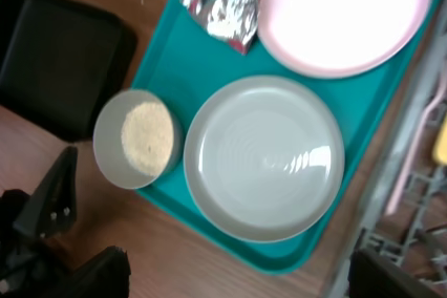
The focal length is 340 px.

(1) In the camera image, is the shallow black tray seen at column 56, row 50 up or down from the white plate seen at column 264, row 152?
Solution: up
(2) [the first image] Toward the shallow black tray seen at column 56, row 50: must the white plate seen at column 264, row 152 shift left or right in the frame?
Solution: left
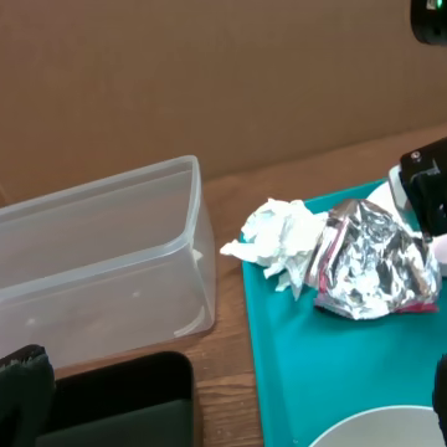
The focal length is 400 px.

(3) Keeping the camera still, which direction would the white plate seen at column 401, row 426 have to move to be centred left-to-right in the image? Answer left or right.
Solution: left
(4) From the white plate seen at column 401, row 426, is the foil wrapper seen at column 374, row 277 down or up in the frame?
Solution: up
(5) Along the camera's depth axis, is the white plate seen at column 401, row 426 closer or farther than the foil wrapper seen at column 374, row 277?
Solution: closer
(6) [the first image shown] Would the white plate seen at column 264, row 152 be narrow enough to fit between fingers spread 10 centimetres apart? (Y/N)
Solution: N
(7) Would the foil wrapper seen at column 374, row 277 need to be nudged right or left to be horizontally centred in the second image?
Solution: left
